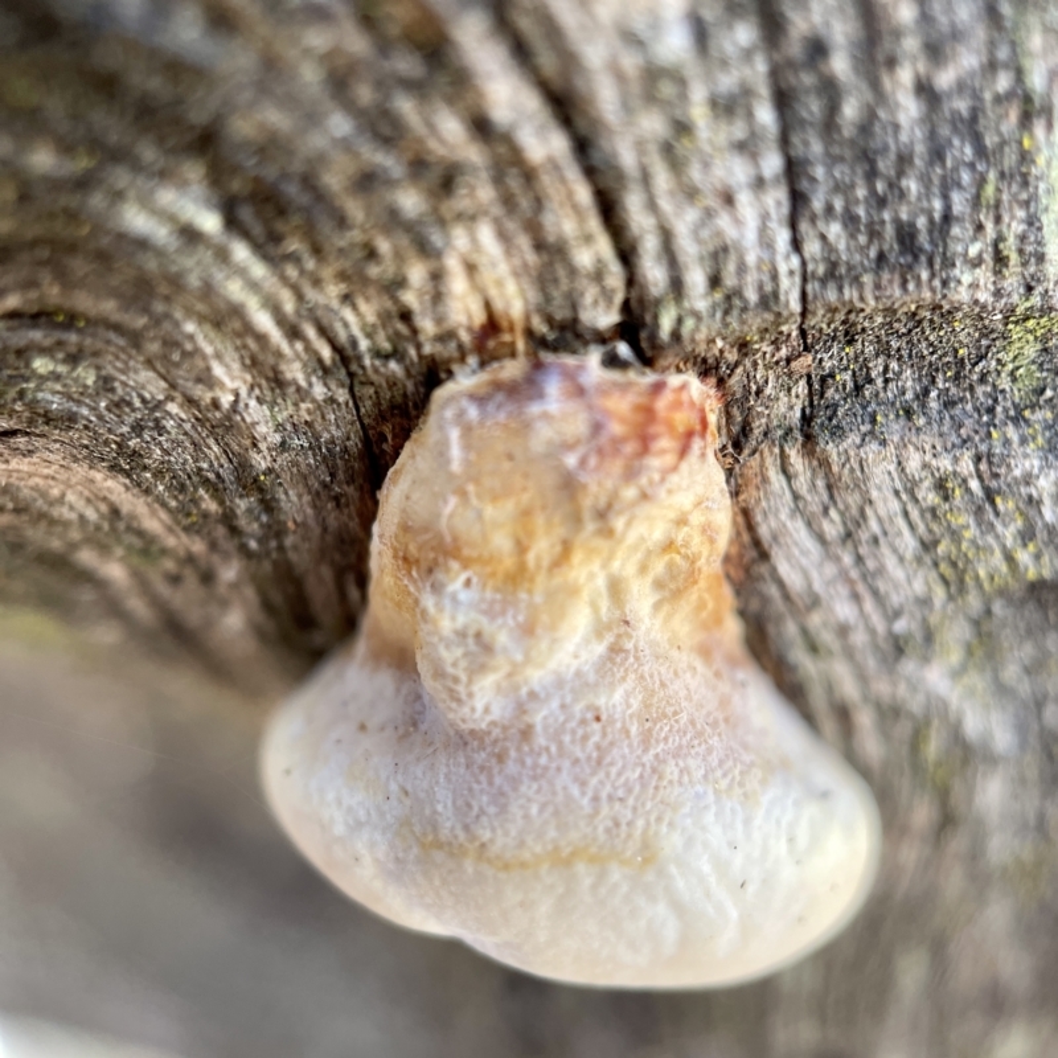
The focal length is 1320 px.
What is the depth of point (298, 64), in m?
0.047
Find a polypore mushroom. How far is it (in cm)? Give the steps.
Position in the image: (570, 701)
Edge pixels: (454, 384), (671, 981)
Size in pixels = √((671 - 454)² + (981 - 384)²) = 635 px
Real size ≈ 3.0 cm
Depth = focal length × real size / size in pixels = 1320 × 3.0 / 635 = 6.2 cm
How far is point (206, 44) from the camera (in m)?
0.046
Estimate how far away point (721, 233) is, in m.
0.054
